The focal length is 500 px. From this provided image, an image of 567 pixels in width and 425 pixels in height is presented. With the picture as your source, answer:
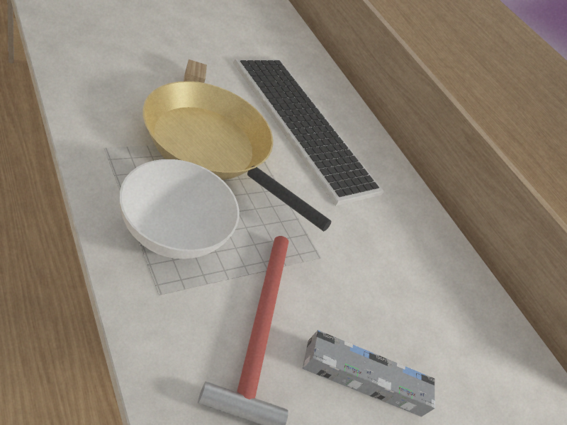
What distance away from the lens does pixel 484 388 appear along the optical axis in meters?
0.797

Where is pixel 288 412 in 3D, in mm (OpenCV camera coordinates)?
(6, 250, 621)

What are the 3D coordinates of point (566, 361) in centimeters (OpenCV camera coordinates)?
(52.0, 27.4, 91.3)

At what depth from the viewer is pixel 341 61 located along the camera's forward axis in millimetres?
1339

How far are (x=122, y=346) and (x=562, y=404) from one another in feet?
2.369

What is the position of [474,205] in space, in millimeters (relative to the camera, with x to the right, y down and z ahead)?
(400, -14, 1040)

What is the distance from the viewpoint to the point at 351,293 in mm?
822

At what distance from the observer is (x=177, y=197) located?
2.615 ft

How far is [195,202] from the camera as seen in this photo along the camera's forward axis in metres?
0.801

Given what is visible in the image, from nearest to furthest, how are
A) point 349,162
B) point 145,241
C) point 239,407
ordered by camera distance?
point 239,407 < point 145,241 < point 349,162

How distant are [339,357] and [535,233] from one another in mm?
495

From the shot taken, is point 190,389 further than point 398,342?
No

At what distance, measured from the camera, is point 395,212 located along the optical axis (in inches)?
39.60

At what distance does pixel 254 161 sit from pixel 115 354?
437 millimetres

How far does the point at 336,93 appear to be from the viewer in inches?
48.03

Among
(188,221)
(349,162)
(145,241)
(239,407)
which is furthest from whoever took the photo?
(349,162)

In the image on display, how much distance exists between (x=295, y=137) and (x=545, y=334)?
0.614 metres

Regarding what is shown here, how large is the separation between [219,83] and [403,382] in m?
0.702

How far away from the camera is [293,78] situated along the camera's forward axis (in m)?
1.158

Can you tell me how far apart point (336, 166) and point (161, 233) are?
40.4 cm

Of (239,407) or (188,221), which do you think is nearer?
(239,407)

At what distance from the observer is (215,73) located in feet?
3.558
